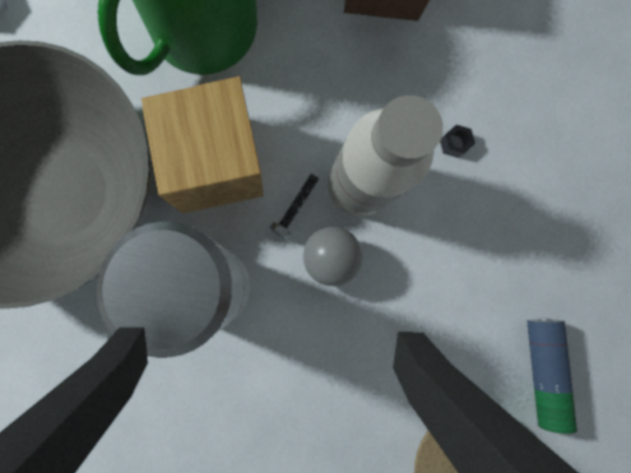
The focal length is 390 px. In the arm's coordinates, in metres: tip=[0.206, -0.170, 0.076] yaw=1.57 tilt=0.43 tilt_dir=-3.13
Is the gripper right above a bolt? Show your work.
Bolt: pixel (293, 208)
Going straight down, the gripper lands at: (271, 313)
Gap right in the picture: about 0.014 m
Gap up in the picture: about 0.075 m
Picture right, in the arm's axes = (cos(yaw), sin(yaw)) = (cos(1.57), sin(1.57)) = (0.001, 1.000)
Picture up, in the arm's axes = (-sin(yaw), cos(yaw)) = (-1.000, 0.001)
Move = gap right * picture right + gap up * picture up = 0.014 * (0.001, 1.000) + 0.075 * (-1.000, 0.001) = (-0.075, 0.014) m
Target = tip + move = (0.206, -0.170) + (-0.075, 0.014) = (0.131, -0.156) m
Distance to move = sqrt((-0.075)^2 + 0.014^2) = 0.076 m
Lined up (within 0.02 m)? 0.076 >= 0.02, so no
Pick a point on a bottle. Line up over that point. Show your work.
Bottle: pixel (385, 156)
Going straight down, the gripper lands at: (271, 313)
Gap right in the picture: about 0.053 m
Gap up in the picture: about 0.083 m
Picture right, in the arm's axes = (cos(yaw), sin(yaw)) = (cos(1.57), sin(1.57)) = (0.001, 1.000)
Picture up, in the arm's axes = (-sin(yaw), cos(yaw)) = (-1.000, 0.001)
Move = gap right * picture right + gap up * picture up = 0.053 * (0.001, 1.000) + 0.083 * (-1.000, 0.001) = (-0.083, 0.053) m
Target = tip + move = (0.206, -0.170) + (-0.083, 0.053) = (0.123, -0.117) m
Distance to move = sqrt((-0.083)^2 + 0.053^2) = 0.098 m
Lined up before moving (within 0.02 m)? 0.098 >= 0.02, so no
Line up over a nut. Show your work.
Nut: pixel (463, 135)
Going straight down, the gripper lands at: (271, 313)
Gap right in the picture: about 0.135 m
Gap up in the picture: about 0.130 m
Picture right, in the arm's axes = (cos(yaw), sin(yaw)) = (cos(1.57), sin(1.57)) = (0.001, 1.000)
Picture up, in the arm's axes = (-sin(yaw), cos(yaw)) = (-1.000, 0.001)
Move = gap right * picture right + gap up * picture up = 0.135 * (0.001, 1.000) + 0.130 * (-1.000, 0.001) = (-0.130, 0.135) m
Target = tip + move = (0.206, -0.170) + (-0.130, 0.135) = (0.076, -0.035) m
Distance to move = sqrt((-0.130)^2 + 0.135^2) = 0.187 m
Lined up before moving (within 0.02 m)? 0.187 >= 0.02, so no
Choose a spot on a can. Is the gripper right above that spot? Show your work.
Can: pixel (171, 287)
Going straight down, the gripper lands at: (271, 313)
Gap right in the picture: about -0.038 m
Gap up in the picture: about 0.020 m
Picture right, in the arm's axes = (cos(yaw), sin(yaw)) = (cos(1.57), sin(1.57)) = (0.001, 1.000)
Picture up, in the arm's axes = (-sin(yaw), cos(yaw)) = (-1.000, 0.001)
Move = gap right * picture right + gap up * picture up = -0.038 * (0.001, 1.000) + 0.020 * (-1.000, 0.001) = (-0.020, -0.038) m
Target = tip + move = (0.206, -0.170) + (-0.020, -0.038) = (0.186, -0.208) m
Distance to move = sqrt((-0.020)^2 + (-0.038)^2) = 0.043 m
Lined up (within 0.02 m)? 0.043 >= 0.02, so no
